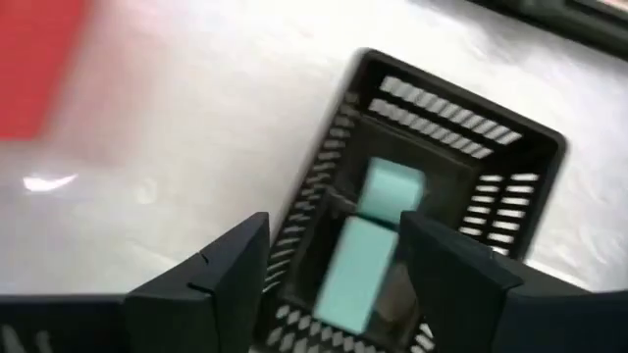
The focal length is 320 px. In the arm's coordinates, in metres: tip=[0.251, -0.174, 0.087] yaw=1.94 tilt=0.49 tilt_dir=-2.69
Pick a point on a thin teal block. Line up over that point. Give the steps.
Thin teal block: pixel (367, 243)
Spot straight below the gripper: (336, 224)
Error right in the image ≈ 0.016 m
Error up in the image ≈ -0.011 m
Image right, in the arm's axes = (cos(yaw), sin(yaw)) = (cos(1.94), sin(1.94)) = (-0.361, 0.933)
Image up, in the arm's axes = (-sin(yaw), cos(yaw)) = (-0.933, -0.361)
Move = error right × image right + error up × image up = 0.016 × (-0.361, 0.933) + (-0.011) × (-0.933, -0.361) = (0.004, 0.019) m
Target = tip + move = (0.251, -0.174) + (0.004, 0.019) = (0.255, -0.155) m
Distance to move = √(0.004² + 0.019²) = 0.019 m
Lined up to begin with (within 0.02 m)? 0.019 < 0.02, so yes
